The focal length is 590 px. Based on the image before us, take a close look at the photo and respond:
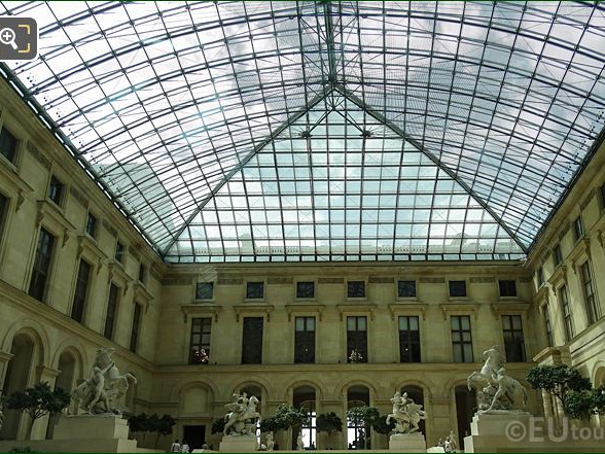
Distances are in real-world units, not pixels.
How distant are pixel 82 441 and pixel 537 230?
35447 mm

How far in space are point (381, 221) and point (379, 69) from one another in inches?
592

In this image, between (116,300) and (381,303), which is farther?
(381,303)

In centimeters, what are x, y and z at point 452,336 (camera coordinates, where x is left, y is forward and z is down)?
(-1170, 4552, 852)

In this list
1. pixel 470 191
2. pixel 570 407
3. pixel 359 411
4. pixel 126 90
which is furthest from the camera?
pixel 470 191

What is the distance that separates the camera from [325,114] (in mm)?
41032

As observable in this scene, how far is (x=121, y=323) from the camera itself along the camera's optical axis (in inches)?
1555

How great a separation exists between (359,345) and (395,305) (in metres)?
4.22

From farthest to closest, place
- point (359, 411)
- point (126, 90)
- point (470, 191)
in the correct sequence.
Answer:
point (470, 191), point (359, 411), point (126, 90)

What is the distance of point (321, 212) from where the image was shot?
156 feet

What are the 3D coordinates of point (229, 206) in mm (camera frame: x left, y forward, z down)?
(5829, 47496, -1656)

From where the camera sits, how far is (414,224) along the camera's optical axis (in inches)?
1873

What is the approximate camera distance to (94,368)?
23626 mm

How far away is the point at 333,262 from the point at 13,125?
88.6ft

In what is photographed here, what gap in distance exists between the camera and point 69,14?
86.3 ft

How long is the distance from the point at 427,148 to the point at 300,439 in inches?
882

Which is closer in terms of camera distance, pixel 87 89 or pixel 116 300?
pixel 87 89

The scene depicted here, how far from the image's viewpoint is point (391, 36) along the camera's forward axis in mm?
32512

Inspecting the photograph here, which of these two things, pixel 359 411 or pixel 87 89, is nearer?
pixel 87 89

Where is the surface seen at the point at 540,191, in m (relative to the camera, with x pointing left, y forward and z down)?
(-16.56, 40.33, -2.43)

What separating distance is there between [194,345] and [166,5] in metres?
27.1

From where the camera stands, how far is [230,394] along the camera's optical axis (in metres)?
44.2

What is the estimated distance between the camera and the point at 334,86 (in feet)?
129
